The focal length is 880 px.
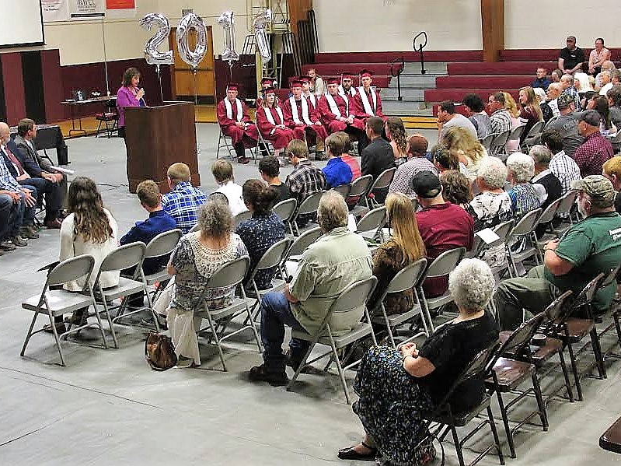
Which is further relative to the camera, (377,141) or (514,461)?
(377,141)

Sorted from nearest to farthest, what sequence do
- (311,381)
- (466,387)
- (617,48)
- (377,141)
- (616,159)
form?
1. (466,387)
2. (311,381)
3. (616,159)
4. (377,141)
5. (617,48)

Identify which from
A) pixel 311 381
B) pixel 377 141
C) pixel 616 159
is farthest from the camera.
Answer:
pixel 377 141

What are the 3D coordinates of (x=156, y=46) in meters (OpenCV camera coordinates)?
(-2.18, -2.64, 12.38)

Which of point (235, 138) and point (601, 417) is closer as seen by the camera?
point (601, 417)

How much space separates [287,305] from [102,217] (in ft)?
5.80

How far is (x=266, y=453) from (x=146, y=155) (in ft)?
22.7

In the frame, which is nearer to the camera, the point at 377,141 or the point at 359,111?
the point at 377,141

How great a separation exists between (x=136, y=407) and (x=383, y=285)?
5.47ft

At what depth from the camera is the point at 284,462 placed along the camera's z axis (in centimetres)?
447

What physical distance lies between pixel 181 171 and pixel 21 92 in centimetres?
1195

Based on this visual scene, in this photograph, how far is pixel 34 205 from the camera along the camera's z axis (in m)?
9.12

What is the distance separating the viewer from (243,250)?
580 centimetres

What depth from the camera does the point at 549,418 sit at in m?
4.94

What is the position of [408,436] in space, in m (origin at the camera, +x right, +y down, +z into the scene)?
(0.47, 0.98, 4.22)

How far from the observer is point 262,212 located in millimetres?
6127

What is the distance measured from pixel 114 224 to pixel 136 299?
647mm

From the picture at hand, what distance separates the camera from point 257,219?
6139 millimetres

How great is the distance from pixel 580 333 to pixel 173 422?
7.94 ft

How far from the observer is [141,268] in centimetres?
627

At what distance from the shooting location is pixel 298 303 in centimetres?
524

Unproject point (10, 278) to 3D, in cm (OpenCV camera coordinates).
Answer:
(-269, 41, 784)

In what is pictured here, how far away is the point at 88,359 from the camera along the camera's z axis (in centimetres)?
593
